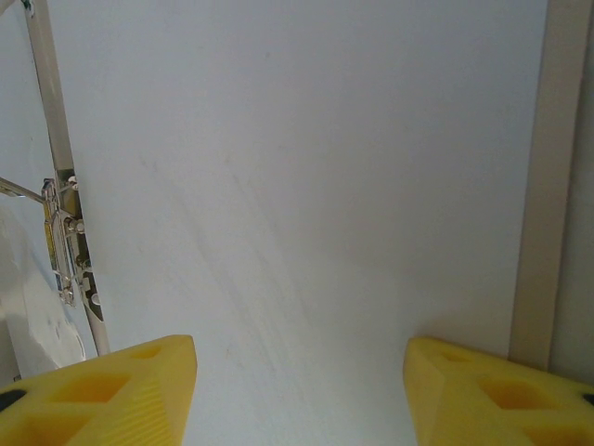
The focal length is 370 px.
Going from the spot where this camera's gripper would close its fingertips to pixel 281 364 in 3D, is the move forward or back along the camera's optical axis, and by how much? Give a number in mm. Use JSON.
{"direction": "forward", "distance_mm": 33}

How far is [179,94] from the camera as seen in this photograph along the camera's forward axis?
13.2 cm

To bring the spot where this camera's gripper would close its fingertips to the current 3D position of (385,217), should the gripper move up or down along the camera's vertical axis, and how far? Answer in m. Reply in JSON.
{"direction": "up", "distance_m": 0.035}

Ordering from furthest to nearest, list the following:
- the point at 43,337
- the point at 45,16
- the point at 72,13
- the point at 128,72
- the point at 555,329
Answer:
1. the point at 43,337
2. the point at 45,16
3. the point at 72,13
4. the point at 128,72
5. the point at 555,329

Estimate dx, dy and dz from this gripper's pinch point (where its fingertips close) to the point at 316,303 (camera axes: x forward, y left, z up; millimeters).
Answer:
(15, -5, 10)

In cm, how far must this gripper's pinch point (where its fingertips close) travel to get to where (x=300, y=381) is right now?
3.5

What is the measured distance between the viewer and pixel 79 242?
204 millimetres

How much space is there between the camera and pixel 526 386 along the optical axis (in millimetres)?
68

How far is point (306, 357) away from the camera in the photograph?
118mm

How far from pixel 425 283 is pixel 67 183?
19.6 centimetres

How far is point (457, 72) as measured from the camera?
0.233ft

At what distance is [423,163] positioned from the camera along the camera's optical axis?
0.260ft

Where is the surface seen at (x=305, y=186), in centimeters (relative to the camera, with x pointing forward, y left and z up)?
(10.3, -0.3, 1.0)

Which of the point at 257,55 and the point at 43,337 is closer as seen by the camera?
the point at 257,55

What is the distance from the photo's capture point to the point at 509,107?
67 mm

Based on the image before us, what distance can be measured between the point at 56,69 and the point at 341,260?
8.10 inches

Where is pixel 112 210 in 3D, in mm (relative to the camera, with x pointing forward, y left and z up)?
(193, 97, 7)

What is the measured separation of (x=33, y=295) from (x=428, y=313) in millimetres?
429

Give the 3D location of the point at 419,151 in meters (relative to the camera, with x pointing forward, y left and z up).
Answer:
(0.079, -0.027, 0.015)

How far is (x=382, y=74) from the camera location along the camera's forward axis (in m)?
0.081

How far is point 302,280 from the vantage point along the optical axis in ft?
0.365

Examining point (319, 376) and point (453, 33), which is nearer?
point (453, 33)

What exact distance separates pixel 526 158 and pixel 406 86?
1.10 inches

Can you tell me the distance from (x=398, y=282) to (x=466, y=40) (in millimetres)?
54

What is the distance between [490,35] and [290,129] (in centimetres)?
5.2

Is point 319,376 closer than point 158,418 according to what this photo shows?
No

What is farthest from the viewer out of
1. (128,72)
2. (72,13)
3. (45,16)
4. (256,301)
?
(45,16)
